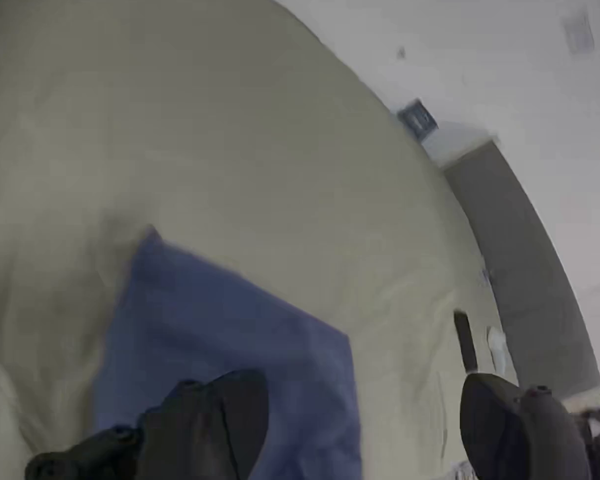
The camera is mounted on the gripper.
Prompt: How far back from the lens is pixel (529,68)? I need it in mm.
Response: It's about 795 mm away.

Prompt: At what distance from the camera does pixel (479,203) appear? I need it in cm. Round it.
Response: Looks like 102 cm.

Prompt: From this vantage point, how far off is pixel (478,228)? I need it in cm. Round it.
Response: I'd estimate 97 cm.

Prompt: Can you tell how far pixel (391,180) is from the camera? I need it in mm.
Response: The depth is 655 mm.

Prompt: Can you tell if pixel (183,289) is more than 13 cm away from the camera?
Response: Yes.

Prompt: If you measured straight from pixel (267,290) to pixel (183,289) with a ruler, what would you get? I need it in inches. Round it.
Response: Best guess: 3 in.

